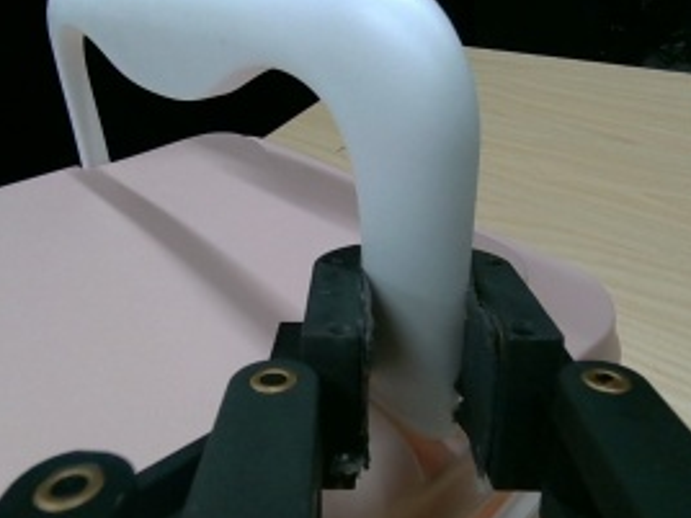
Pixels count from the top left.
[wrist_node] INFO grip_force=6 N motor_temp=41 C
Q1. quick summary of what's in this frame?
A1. A black two-fingered gripper is closed around one end of a white curved handle over a pale pink lid-like object, with a light wood-grain surface behind it.

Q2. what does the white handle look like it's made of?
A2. It looks like smooth molded plastic.

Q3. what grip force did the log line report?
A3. 6 N

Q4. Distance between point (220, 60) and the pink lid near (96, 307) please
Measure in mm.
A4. Roughly 92 millimeters

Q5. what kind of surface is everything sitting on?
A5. light wood-grain surface

